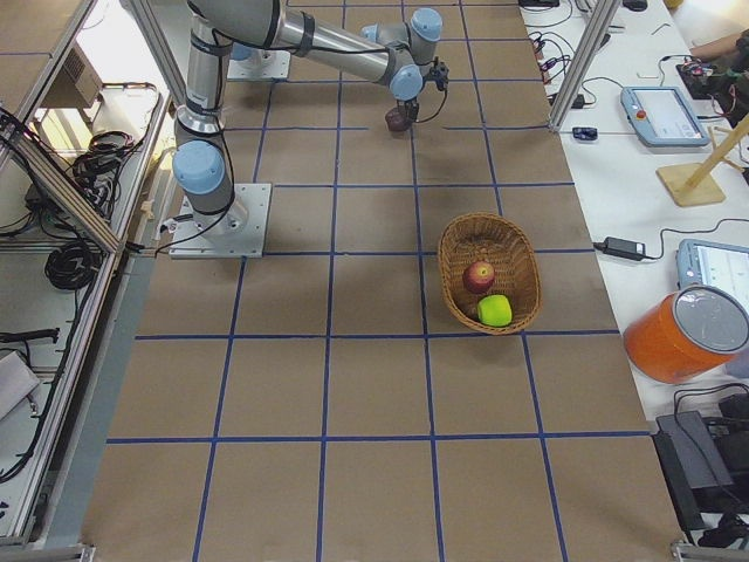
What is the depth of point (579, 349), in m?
1.041
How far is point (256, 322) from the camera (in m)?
1.086
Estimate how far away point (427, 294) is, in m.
1.121
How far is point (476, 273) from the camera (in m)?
1.054
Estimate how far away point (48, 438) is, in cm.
157.7
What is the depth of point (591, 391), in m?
0.990
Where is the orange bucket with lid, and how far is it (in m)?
(689, 331), 0.921 m
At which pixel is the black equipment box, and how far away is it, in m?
(705, 461), 0.901 m
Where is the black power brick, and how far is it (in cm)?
(611, 245), 126.1 cm
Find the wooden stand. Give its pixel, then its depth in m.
(689, 184), 1.370 m
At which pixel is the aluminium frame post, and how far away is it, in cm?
(599, 25), 110.2 cm
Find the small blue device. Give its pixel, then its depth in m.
(578, 132), 1.494 m
